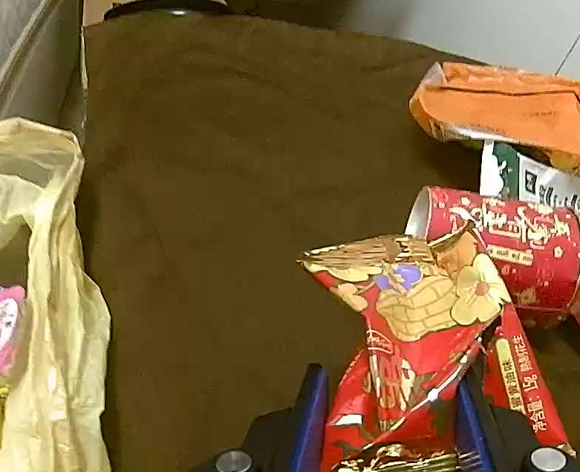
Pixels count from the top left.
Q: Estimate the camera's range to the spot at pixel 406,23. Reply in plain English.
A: 1193 millimetres.
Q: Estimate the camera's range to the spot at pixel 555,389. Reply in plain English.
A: 207 millimetres.
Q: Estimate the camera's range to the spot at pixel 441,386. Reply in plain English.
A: 97 millimetres.
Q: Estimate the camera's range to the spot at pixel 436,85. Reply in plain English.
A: 307 millimetres.
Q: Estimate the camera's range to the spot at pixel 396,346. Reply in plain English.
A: 107 millimetres.
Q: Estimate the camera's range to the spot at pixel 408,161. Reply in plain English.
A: 313 millimetres.
